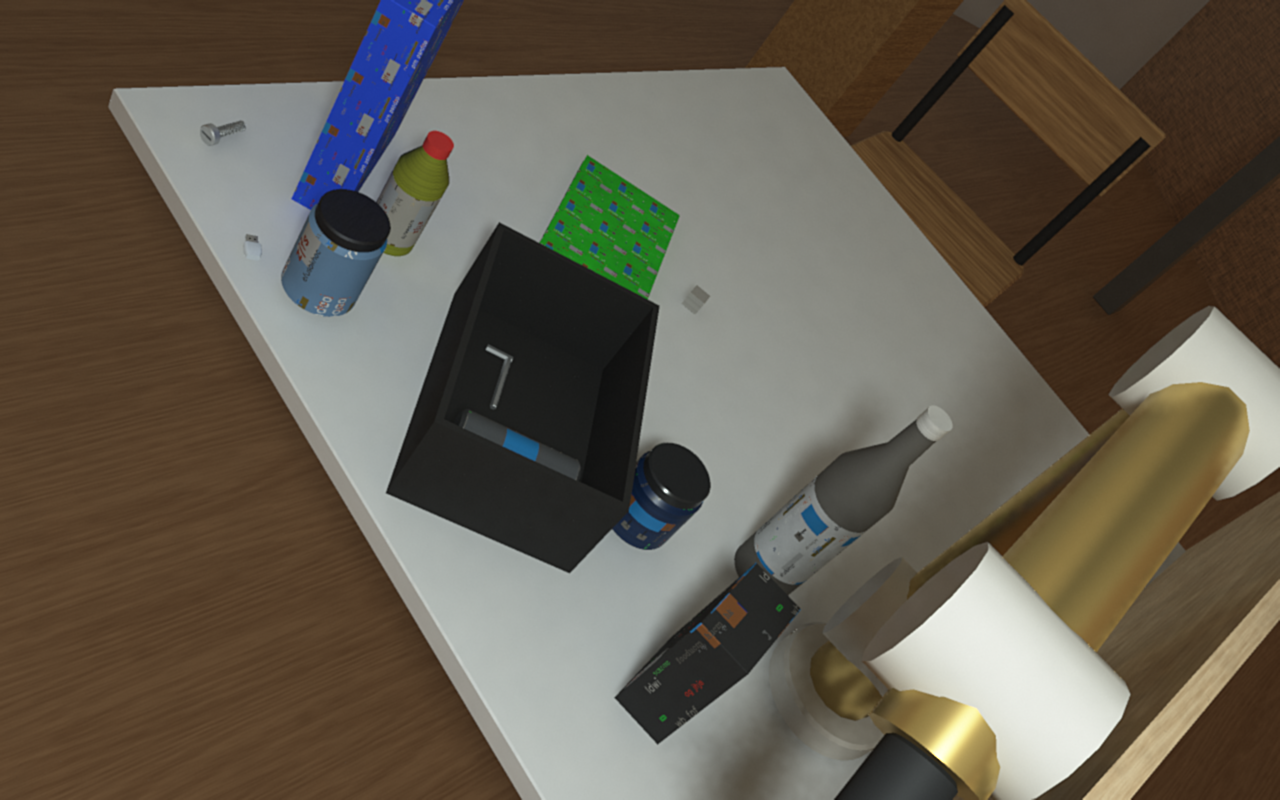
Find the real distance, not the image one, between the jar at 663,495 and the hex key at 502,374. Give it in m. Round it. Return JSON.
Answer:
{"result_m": 0.2}
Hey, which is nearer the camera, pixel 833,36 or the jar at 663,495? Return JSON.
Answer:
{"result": "jar at 663,495"}
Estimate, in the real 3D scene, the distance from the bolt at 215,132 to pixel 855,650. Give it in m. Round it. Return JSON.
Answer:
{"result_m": 0.9}
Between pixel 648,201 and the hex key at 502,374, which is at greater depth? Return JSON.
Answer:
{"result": "pixel 648,201"}
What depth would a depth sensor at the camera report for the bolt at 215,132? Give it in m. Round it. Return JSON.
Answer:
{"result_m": 1.3}
